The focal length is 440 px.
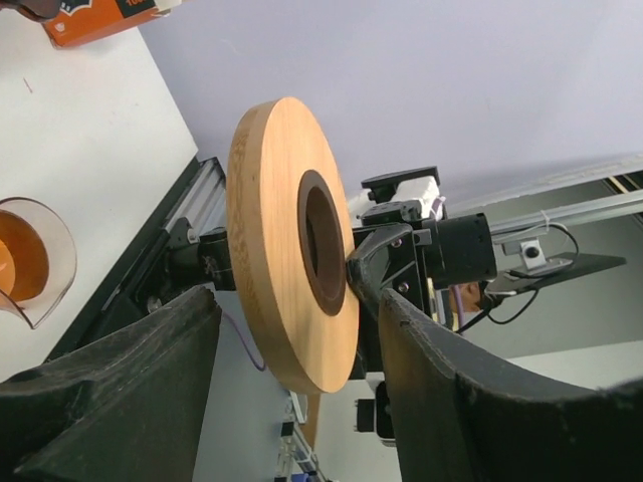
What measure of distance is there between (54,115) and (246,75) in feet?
1.235

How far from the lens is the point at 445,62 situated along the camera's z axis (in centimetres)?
78.5

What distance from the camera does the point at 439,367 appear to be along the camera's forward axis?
0.080 m

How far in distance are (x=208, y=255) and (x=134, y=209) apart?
4.87 inches

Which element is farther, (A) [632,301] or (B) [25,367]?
(A) [632,301]

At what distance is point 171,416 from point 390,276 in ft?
0.602

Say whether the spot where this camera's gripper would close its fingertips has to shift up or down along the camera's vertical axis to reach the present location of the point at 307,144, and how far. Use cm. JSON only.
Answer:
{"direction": "up", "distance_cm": 5.9}

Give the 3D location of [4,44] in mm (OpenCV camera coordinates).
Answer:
(-328, -203, 439)

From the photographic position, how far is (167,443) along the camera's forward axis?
9.7 cm

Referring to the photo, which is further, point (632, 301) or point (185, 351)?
point (632, 301)

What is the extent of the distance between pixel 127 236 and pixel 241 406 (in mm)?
375

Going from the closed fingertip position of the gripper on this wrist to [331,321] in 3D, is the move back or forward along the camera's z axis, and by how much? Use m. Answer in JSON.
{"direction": "forward", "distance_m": 0.027}

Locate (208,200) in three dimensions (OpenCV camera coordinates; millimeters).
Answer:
(-212, -76, 811)

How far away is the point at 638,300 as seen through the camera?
2857 mm

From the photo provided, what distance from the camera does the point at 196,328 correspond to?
0.389 ft

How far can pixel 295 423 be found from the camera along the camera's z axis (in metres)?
0.926

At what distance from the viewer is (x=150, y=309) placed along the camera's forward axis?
0.564 meters

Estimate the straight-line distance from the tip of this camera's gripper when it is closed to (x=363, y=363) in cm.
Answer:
16.8

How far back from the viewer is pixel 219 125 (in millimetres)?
840

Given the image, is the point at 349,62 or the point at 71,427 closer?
the point at 71,427

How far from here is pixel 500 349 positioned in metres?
2.874

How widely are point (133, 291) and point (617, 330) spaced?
3063 millimetres

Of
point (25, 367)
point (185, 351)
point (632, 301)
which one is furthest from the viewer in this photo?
point (632, 301)

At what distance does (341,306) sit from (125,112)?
0.557 meters

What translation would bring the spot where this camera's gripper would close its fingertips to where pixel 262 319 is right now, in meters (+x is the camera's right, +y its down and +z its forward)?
(-0.009, 0.005, -0.019)

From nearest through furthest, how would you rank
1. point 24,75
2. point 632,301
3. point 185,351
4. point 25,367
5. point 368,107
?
point 185,351
point 25,367
point 24,75
point 368,107
point 632,301

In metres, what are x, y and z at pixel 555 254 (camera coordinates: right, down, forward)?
(0.464, 0.027, 0.873)
